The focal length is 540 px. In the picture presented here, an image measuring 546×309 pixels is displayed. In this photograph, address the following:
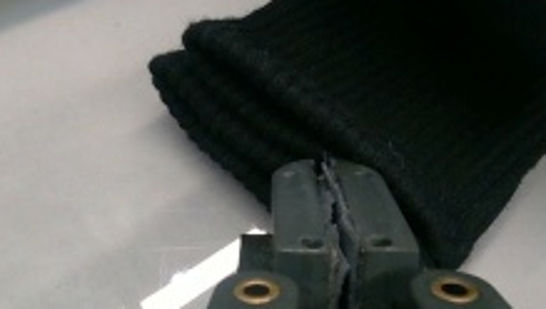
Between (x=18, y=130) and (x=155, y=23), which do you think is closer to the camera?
(x=18, y=130)

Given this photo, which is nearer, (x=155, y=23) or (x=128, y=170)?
(x=128, y=170)

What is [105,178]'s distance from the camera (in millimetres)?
122

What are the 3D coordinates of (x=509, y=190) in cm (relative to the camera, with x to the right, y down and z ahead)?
(5.1, 0.8, 11.7)

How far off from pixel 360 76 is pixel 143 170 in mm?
54

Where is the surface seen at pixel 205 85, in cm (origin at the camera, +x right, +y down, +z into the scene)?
(-1.4, -1.4, 11.2)

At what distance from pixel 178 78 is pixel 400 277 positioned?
2.66 inches

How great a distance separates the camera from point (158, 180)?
0.124m

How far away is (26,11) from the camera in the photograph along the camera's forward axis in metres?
0.144

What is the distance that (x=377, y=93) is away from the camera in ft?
0.399

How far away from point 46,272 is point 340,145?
65 mm

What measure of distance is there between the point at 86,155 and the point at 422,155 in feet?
0.247

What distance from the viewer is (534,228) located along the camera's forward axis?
5.32 inches

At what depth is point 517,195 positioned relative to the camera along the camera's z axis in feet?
0.459

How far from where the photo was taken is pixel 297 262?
66 millimetres

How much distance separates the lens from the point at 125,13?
0.150 meters

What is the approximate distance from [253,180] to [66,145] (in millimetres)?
46

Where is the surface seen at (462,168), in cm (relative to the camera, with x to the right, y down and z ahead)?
(4.0, 0.3, 11.6)

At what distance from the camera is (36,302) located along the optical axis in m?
0.105

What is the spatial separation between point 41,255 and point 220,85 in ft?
0.167

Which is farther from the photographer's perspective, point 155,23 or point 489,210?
point 155,23
